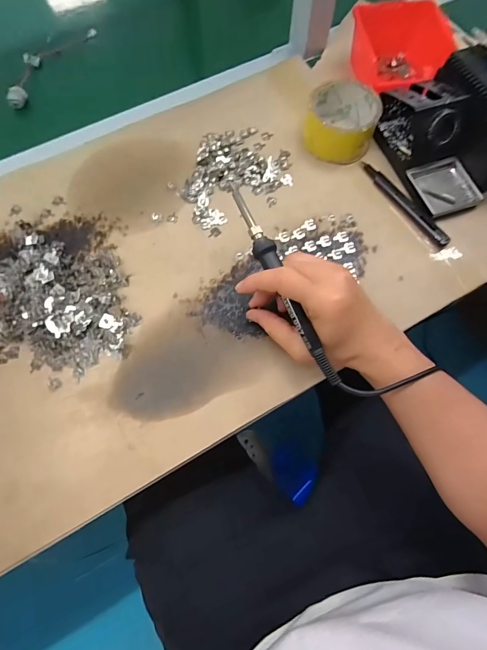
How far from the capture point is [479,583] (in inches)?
15.99

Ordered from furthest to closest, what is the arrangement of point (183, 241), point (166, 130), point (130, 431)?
point (166, 130) → point (183, 241) → point (130, 431)

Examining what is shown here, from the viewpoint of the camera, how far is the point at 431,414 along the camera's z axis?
0.329 meters

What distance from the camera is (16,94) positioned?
0.481m

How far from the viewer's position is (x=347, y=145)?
421 mm

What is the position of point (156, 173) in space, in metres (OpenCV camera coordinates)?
(-0.108, -0.188, 0.437)

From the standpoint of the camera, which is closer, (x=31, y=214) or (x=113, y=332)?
(x=113, y=332)

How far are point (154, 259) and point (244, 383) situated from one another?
174mm

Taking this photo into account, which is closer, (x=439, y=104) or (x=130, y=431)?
(x=130, y=431)

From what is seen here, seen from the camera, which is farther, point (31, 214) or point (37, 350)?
point (31, 214)

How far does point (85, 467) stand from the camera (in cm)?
32.8

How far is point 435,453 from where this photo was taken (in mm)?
346

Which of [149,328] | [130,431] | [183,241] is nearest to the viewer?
[130,431]

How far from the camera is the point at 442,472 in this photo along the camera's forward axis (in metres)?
0.349

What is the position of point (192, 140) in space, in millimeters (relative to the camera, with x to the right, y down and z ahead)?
(-66, -239, 458)

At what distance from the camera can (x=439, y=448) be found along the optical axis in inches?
13.40

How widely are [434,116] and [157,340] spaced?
387 millimetres

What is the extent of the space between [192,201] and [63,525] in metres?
0.361

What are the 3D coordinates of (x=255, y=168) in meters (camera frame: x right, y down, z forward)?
(0.015, -0.193, 0.436)

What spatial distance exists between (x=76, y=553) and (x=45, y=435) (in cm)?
40.7

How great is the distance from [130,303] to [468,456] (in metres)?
0.369

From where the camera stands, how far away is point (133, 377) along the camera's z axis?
356 mm

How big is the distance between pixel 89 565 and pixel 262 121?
0.763 metres
